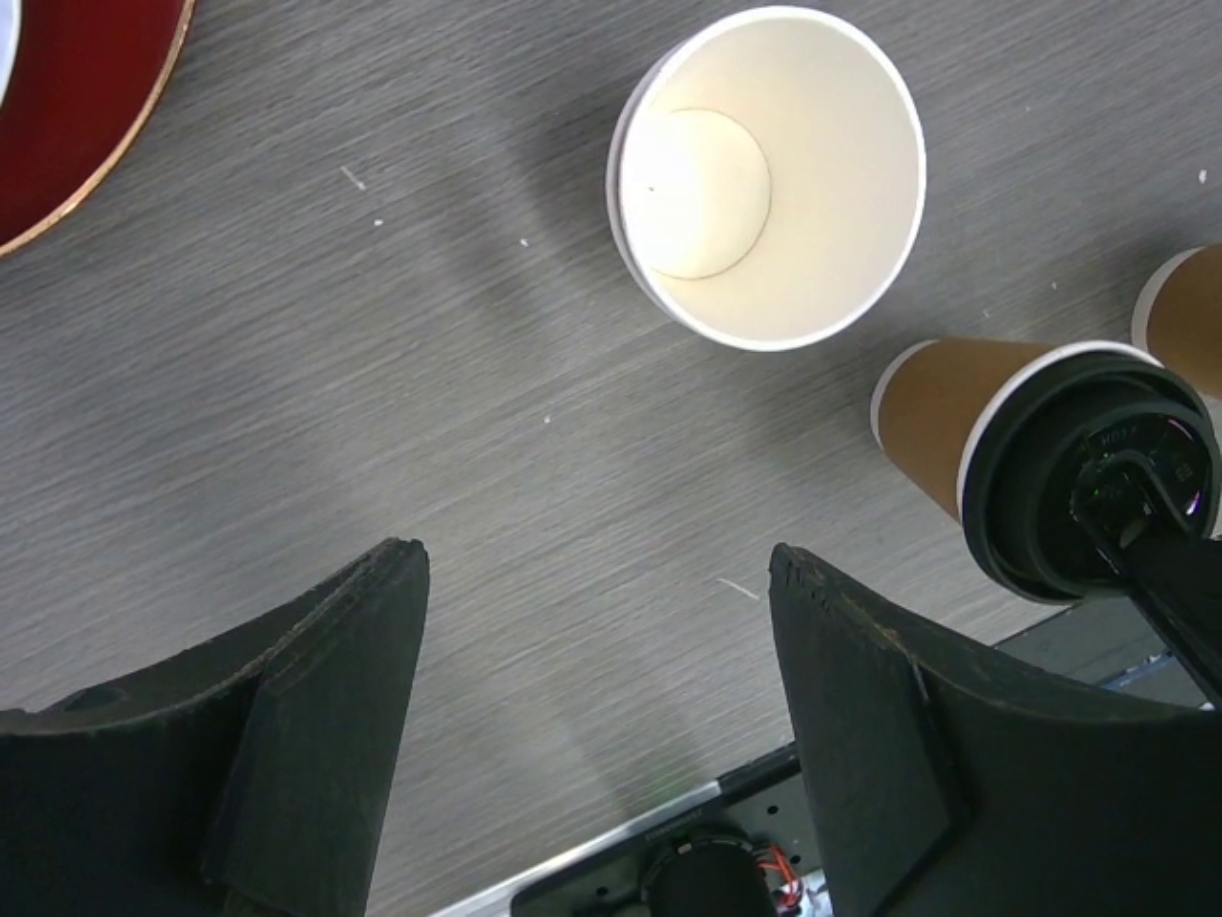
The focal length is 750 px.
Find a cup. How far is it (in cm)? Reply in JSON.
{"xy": [766, 170], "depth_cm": 28.3}
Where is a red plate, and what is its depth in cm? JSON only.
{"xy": [96, 58], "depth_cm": 24.6}
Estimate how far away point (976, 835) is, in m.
0.067
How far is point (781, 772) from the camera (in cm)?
39.7
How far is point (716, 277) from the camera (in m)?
0.290
